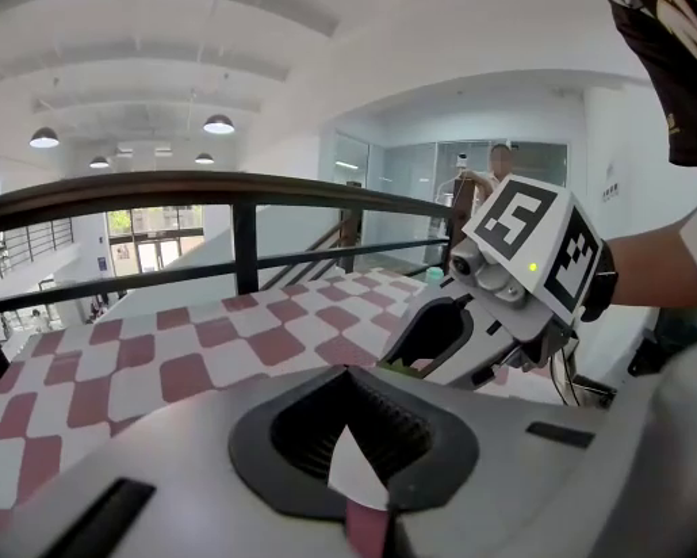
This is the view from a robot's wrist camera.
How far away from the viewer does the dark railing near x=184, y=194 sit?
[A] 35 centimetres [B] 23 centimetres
A
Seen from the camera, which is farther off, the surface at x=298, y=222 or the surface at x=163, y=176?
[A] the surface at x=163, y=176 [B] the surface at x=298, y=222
B
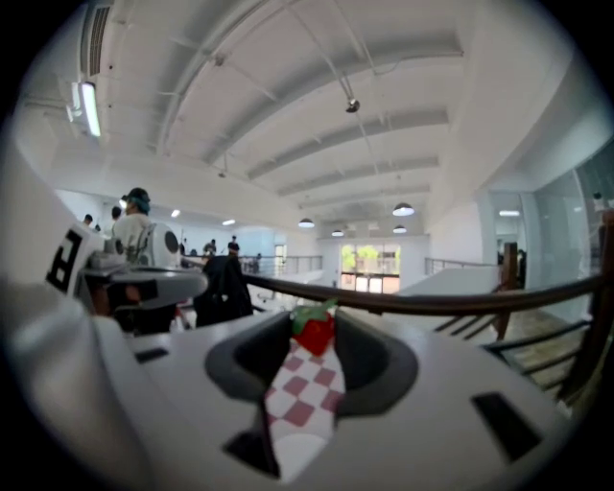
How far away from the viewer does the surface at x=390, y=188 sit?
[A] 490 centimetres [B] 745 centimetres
A
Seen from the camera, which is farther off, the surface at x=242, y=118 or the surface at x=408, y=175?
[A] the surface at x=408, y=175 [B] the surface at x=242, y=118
A
